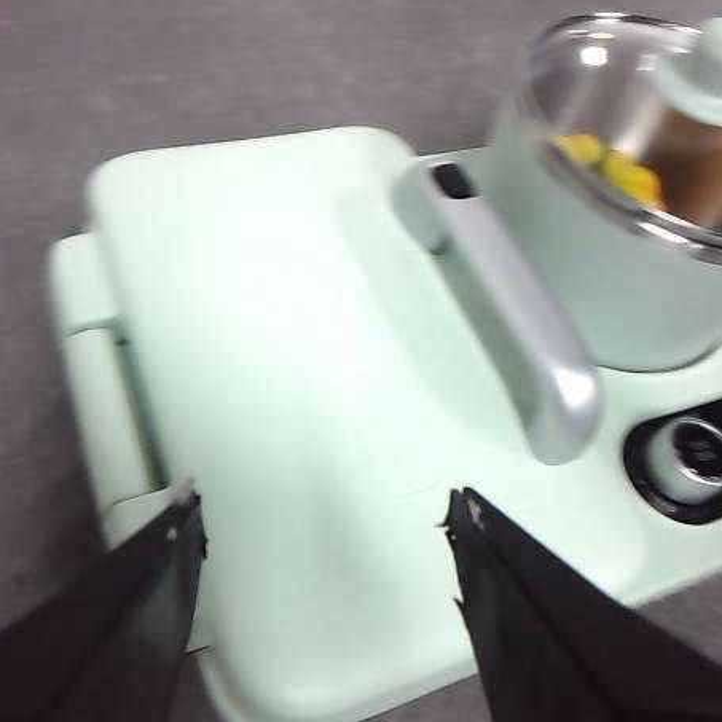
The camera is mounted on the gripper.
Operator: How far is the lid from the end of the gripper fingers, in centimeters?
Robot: 34 cm
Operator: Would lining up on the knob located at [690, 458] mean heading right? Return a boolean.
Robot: true
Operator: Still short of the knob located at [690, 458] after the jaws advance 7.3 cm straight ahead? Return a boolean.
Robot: true
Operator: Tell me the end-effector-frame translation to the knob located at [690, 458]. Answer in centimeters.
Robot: right 15 cm; down 9 cm; forward 17 cm
